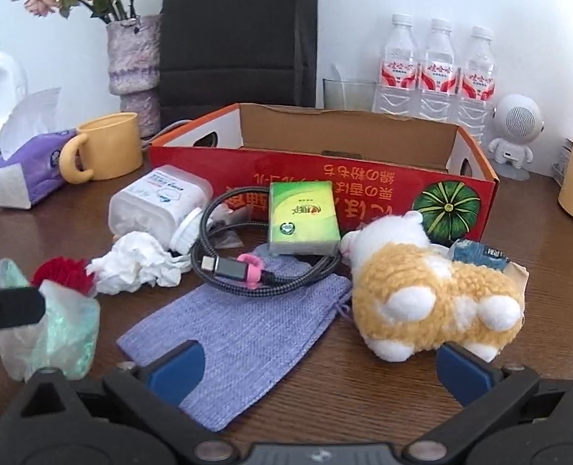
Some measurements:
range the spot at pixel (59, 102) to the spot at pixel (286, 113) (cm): 70.5
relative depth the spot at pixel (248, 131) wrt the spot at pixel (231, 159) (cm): 22.3
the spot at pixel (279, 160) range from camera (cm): 30.7
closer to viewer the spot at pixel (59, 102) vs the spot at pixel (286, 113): spot at pixel (286, 113)
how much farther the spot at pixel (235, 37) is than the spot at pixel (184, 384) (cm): 38.6
